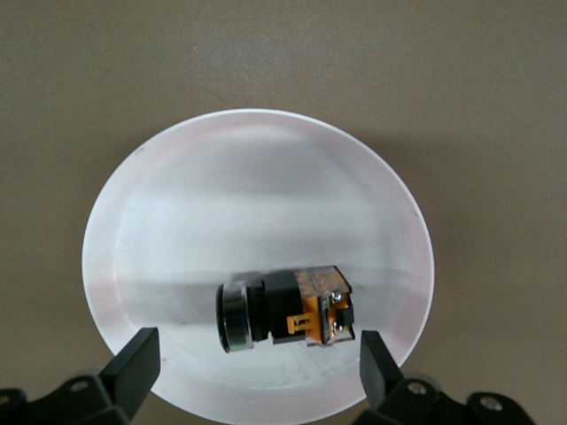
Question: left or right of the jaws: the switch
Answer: right

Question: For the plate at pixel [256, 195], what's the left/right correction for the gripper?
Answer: 0.4cm to the left

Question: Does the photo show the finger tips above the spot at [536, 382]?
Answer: yes

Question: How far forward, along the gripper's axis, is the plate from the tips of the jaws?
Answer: approx. 2.8cm

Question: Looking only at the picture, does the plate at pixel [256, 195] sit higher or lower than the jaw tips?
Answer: higher

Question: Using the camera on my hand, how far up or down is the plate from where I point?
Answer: 6.7cm up

